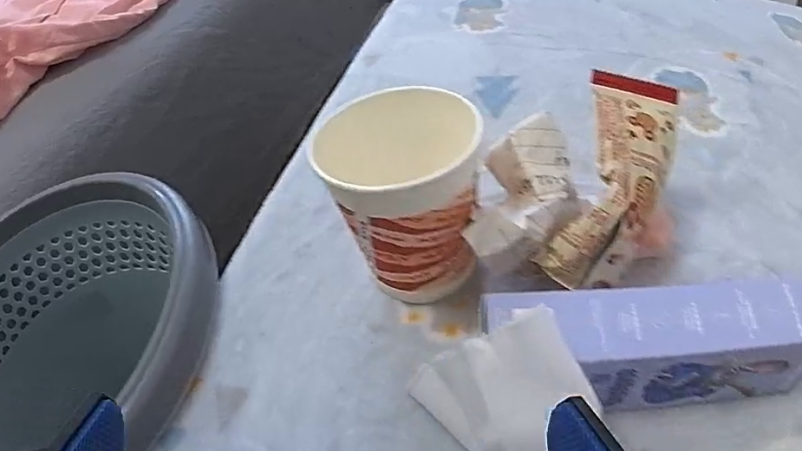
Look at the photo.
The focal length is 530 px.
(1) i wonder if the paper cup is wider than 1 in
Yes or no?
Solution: Yes.
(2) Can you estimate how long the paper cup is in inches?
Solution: Approximately 3.7 in.
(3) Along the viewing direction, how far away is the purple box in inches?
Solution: Approximately 6.4 in.
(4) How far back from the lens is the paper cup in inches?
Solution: Approximately 9.4 in.
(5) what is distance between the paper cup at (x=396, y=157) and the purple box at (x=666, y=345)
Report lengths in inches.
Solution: Approximately 5.5 in.
